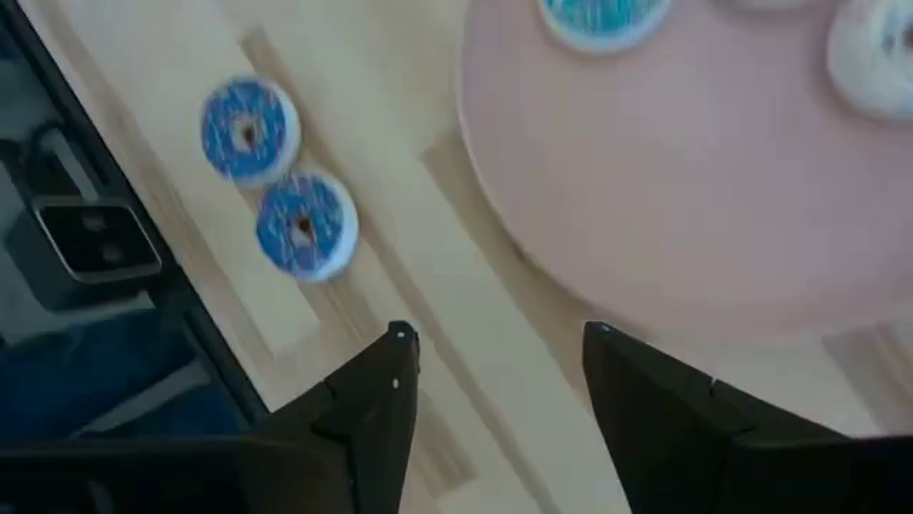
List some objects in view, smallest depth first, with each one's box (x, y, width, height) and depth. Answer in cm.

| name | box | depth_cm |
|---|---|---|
| pink round plate | [459, 0, 454, 337] | 17.2 |
| black electronic device | [0, 0, 268, 424] | 24.0 |

